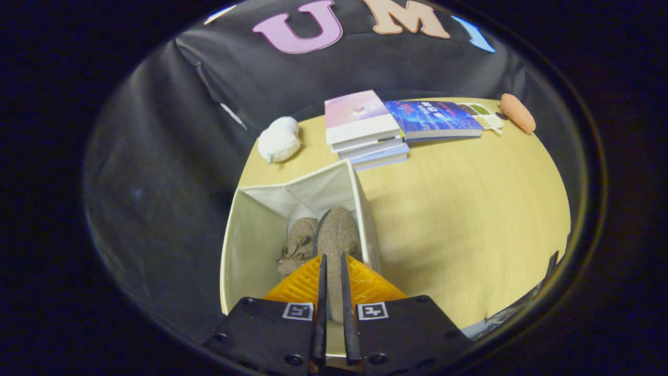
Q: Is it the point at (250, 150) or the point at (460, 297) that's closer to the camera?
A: The point at (460, 297).
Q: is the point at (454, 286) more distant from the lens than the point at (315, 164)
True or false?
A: false
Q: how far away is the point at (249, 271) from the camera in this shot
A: The camera is 219mm from the point at (249, 271).
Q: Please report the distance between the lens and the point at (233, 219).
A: 220mm.
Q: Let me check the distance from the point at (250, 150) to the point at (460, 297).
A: Roughly 990mm.
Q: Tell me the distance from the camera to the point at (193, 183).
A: I'd estimate 446mm.
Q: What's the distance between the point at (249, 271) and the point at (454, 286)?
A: 361mm or so.
